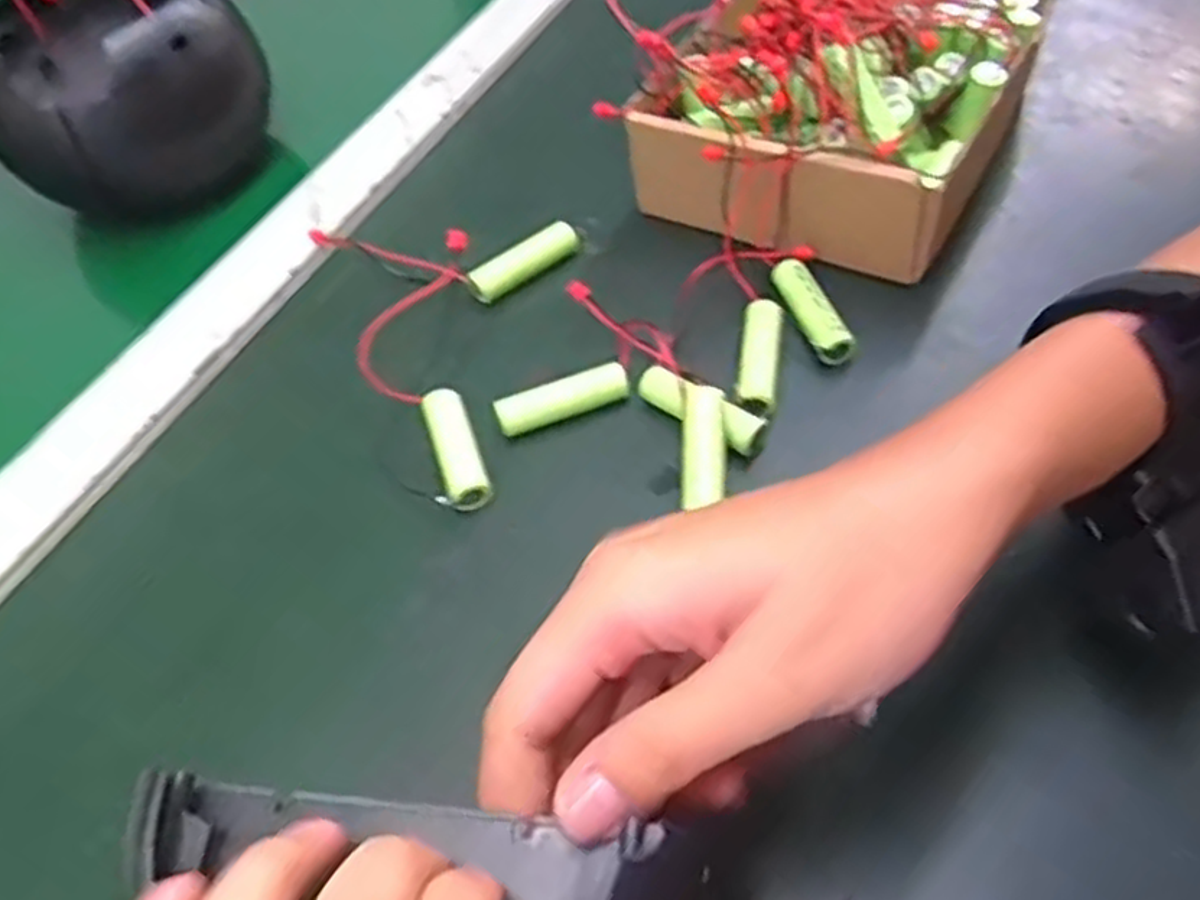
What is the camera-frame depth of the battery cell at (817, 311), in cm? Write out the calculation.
Edges: (780, 260), (844, 362)
Actual size across the line of sight: about 4.8 cm
Size in pixels = sqrt((844 - 780)^2 + (362 - 260)^2) = 120 px
Focal length: about 950 px
Distance = focal length * actual size / size in pixels = 950 * 4.8 / 120 = 38.0 cm
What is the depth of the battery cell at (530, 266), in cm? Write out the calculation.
Edges: (471, 292), (578, 231)
Actual size across the line of sight: about 5.4 cm
Size in pixels = sqrt((578 - 471)^2 + (292 - 231)^2) = 123 px
Distance = focal length * actual size / size in pixels = 950 * 5.4 / 123 = 41.7 cm
